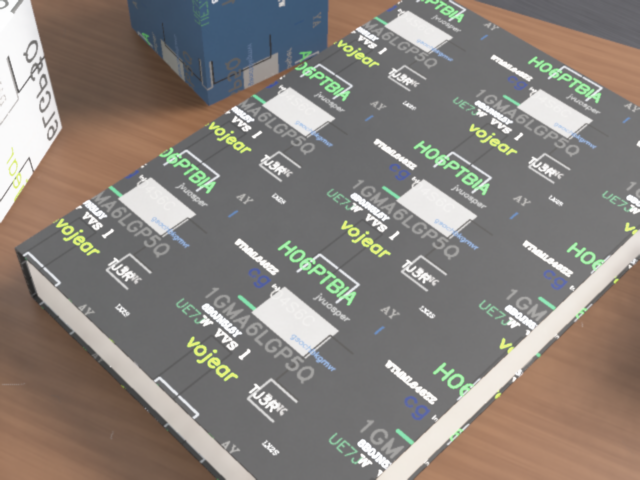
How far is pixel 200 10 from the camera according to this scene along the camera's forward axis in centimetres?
43.4

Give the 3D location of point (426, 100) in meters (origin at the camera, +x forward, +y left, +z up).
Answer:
(0.434, -0.046, 0.060)

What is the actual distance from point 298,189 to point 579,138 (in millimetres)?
120

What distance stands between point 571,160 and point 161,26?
0.661 ft

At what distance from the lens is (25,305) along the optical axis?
40.1 centimetres

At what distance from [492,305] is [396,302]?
0.113 ft

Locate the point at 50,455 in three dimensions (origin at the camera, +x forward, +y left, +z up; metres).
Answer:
(0.359, 0.096, -0.076)

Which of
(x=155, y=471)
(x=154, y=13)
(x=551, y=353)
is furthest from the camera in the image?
(x=154, y=13)

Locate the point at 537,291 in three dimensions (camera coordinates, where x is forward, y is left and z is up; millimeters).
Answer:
(368, -79, -19)

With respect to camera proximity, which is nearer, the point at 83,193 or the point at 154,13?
the point at 83,193

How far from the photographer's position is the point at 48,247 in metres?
0.379

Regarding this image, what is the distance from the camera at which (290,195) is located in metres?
0.398

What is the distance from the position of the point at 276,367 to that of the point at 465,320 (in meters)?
0.070

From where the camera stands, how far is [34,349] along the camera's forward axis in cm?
38.7

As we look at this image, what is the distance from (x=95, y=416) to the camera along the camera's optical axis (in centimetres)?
36.9

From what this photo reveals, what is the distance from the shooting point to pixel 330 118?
42.6 cm

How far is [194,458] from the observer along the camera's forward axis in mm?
358

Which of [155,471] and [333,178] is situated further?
[333,178]

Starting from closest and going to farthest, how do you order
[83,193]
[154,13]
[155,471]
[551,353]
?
[155,471] < [551,353] < [83,193] < [154,13]

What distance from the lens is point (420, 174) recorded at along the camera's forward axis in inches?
15.98

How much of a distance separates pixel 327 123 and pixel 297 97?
2.0 cm

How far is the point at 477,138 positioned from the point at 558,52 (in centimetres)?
11.3

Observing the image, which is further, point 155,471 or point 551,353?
point 551,353
